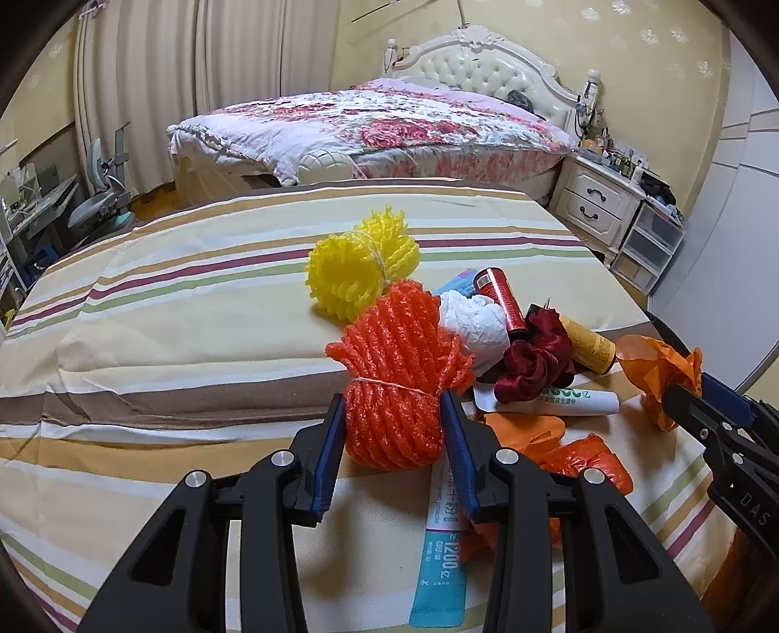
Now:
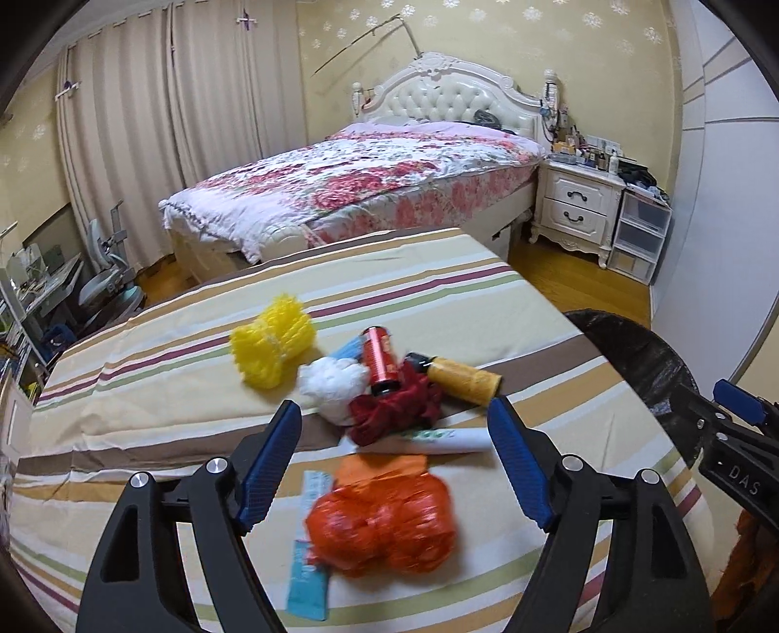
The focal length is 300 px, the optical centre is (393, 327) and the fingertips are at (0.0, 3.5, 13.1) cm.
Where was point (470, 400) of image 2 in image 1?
[584, 363]
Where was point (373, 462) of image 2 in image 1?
[519, 422]
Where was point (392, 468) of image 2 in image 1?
[542, 429]
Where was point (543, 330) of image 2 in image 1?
[624, 310]
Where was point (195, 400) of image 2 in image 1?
[237, 330]
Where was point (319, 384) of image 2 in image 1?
[462, 320]
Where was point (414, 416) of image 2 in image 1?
[560, 371]
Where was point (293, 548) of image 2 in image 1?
[423, 545]
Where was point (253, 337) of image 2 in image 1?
[358, 250]
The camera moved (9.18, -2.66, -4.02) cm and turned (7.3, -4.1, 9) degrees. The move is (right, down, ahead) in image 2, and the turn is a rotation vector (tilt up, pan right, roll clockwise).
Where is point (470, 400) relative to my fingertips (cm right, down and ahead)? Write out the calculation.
Same point in image 1: (584, 363)
Lens distortion: too large to triangulate
Estimated depth ≈ 19.2 cm
Right of the camera ≈ 5.2 cm
Down from the camera ≈ 4.9 cm
From the fingertips = (right, down, depth) − fingertips = (5.2, 4.9, 19.2) − (0.0, 3.5, 13.1) = (5.2, 1.4, 6.1) cm
Would closing now pinch that exact spot? no
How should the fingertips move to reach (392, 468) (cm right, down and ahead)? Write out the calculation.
Same point in image 1: (542, 429)
Lens distortion: too large to triangulate
Estimated depth ≈ 15.8 cm
Right of the camera ≈ -0.1 cm
Down from the camera ≈ 8.1 cm
From the fingertips = (right, down, depth) − fingertips = (-0.1, 8.1, 15.8) − (0.0, 3.5, 13.1) = (-0.1, 4.6, 2.7) cm
Would closing now pinch that exact spot? no
